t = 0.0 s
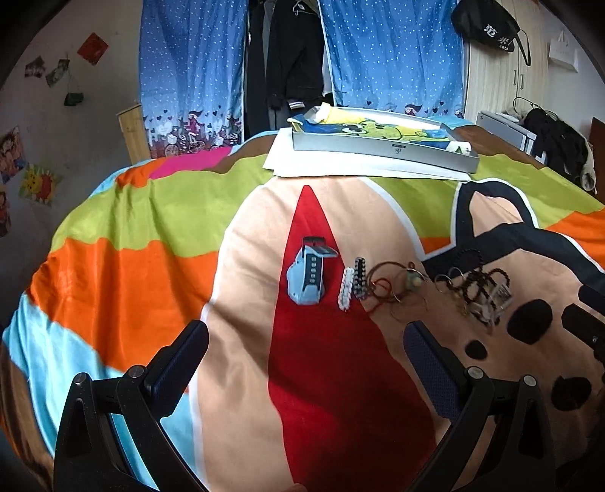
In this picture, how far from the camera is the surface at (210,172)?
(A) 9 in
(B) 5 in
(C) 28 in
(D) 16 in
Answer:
(D) 16 in
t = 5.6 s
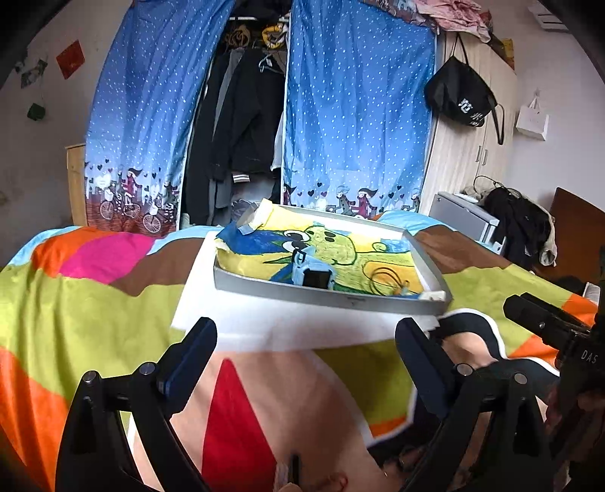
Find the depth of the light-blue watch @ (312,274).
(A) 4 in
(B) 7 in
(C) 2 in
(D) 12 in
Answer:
(D) 12 in
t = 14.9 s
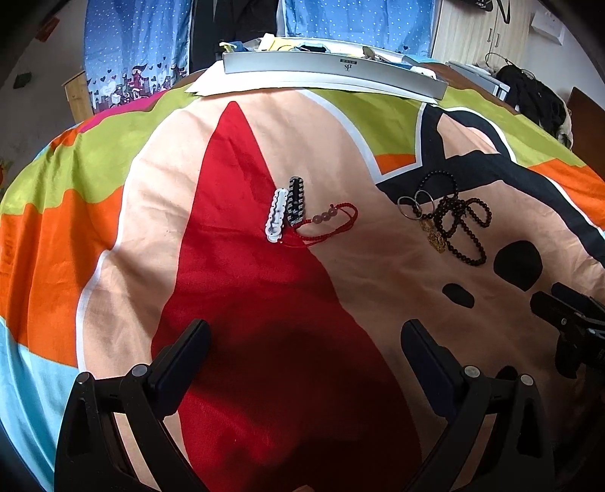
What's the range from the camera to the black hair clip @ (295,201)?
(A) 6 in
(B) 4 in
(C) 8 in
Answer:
(C) 8 in
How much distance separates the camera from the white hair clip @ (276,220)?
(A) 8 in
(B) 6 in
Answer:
(A) 8 in
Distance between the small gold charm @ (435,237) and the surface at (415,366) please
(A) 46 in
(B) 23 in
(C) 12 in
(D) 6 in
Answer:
(D) 6 in
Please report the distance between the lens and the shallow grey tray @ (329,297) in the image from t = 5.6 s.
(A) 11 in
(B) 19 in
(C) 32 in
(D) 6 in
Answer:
(A) 11 in
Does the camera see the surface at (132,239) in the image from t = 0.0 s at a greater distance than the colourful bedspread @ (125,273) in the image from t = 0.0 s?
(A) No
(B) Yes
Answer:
(B) Yes
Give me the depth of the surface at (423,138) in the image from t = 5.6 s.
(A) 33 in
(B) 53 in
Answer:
(A) 33 in
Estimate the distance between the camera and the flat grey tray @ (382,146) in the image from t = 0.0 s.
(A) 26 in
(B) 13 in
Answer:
(B) 13 in
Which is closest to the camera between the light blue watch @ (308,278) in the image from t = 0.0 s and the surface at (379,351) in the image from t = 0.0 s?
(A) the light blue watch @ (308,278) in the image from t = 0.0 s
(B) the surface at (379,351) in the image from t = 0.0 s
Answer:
(B) the surface at (379,351) in the image from t = 0.0 s
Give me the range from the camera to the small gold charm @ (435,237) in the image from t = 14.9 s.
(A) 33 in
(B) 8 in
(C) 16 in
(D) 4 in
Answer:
(B) 8 in
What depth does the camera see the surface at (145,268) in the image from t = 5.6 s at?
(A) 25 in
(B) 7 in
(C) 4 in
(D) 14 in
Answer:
(D) 14 in
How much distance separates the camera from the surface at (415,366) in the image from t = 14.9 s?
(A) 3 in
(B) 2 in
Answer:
(A) 3 in
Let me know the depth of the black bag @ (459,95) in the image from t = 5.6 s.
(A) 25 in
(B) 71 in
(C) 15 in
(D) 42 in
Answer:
(A) 25 in
